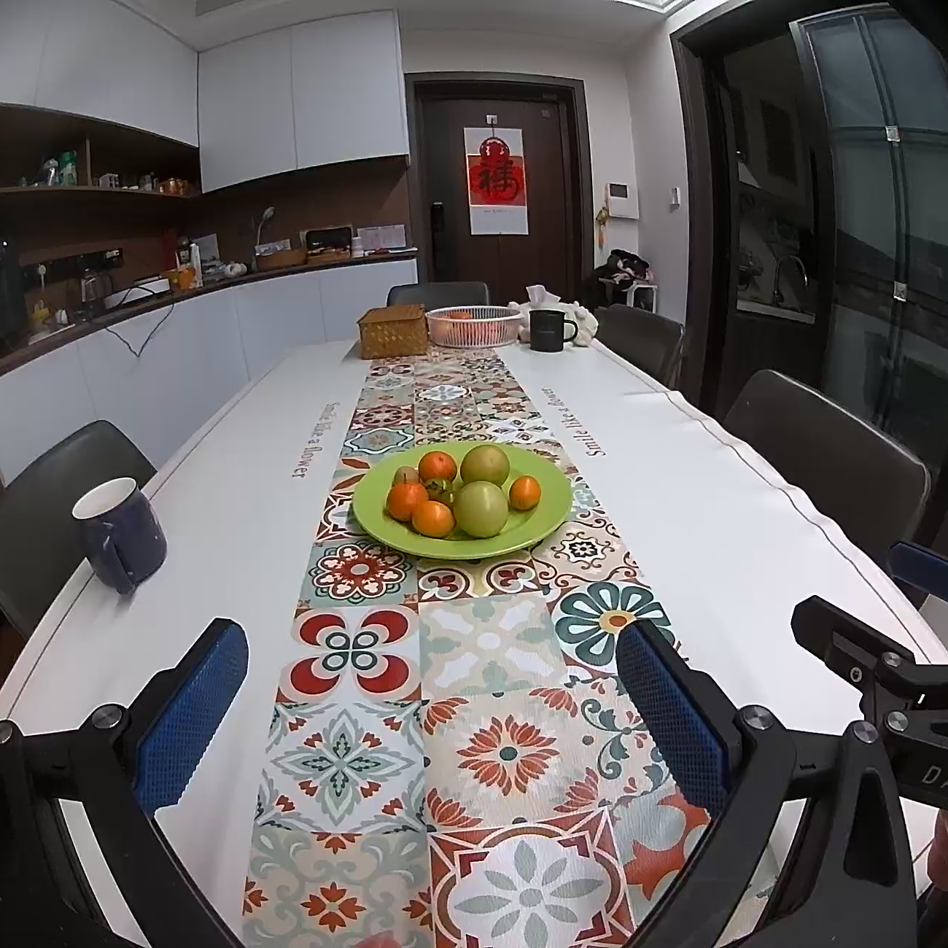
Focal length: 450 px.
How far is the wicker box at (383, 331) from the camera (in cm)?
108.4
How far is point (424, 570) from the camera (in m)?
0.381
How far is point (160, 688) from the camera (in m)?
0.075
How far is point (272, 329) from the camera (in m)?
2.006
